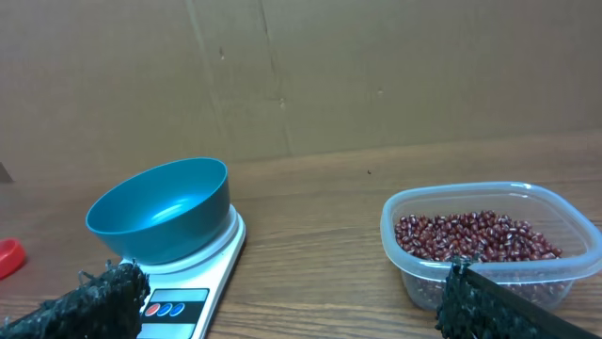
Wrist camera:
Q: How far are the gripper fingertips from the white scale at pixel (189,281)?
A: 282 mm
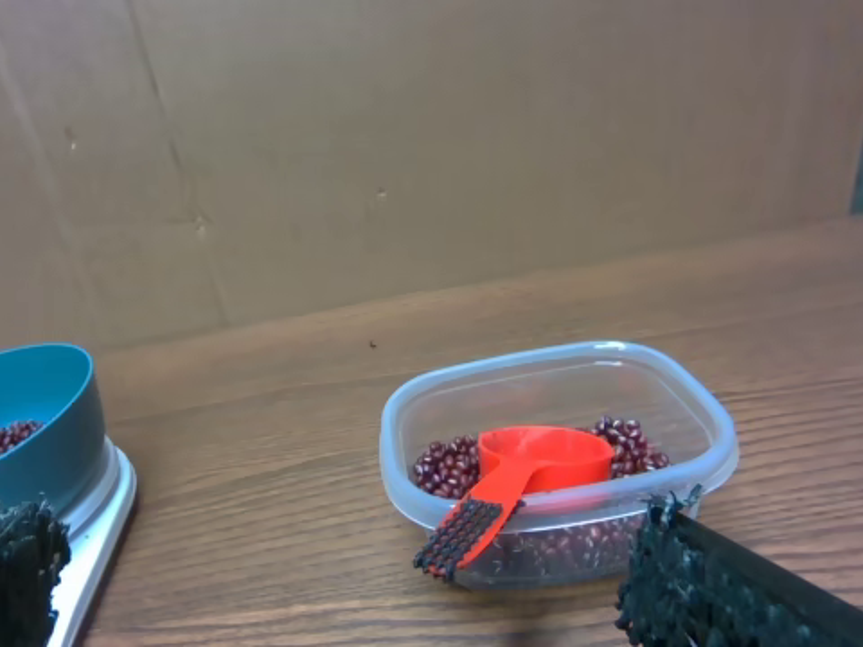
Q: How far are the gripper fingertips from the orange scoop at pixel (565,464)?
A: 195 mm
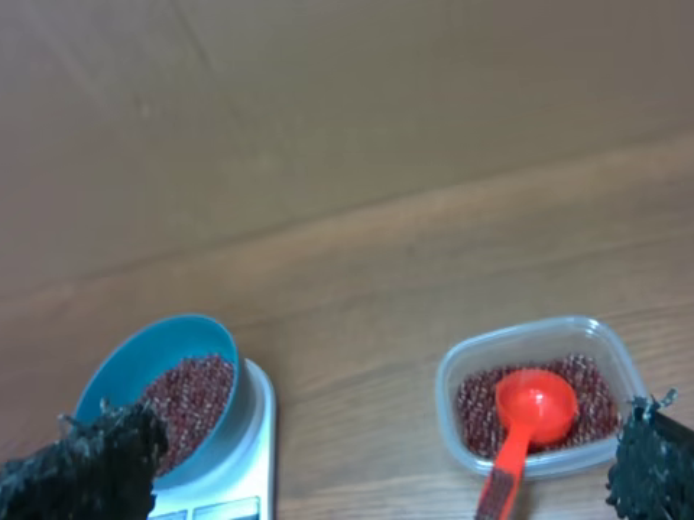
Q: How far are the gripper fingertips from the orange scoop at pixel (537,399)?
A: 339 mm
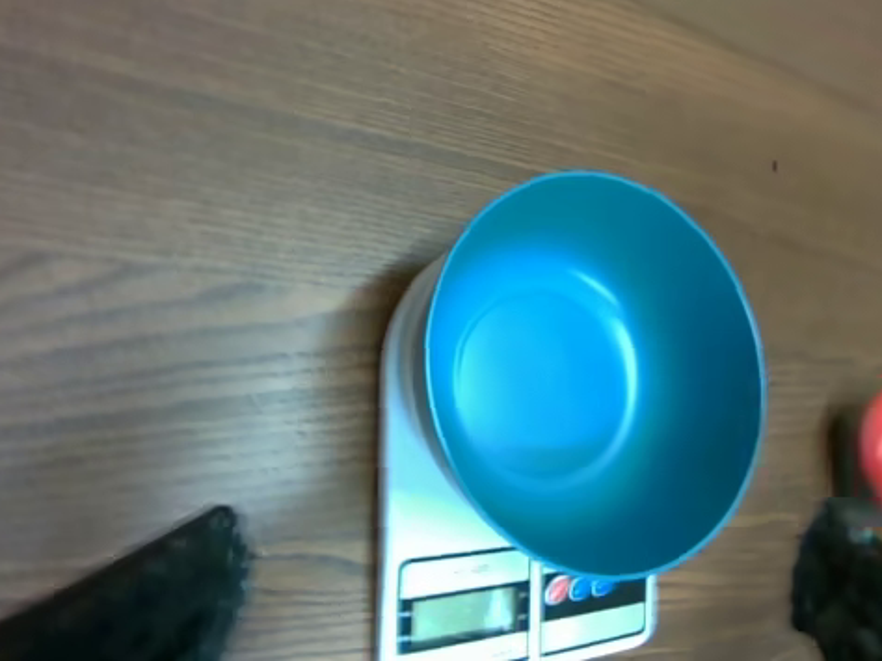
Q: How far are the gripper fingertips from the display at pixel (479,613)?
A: 215 mm
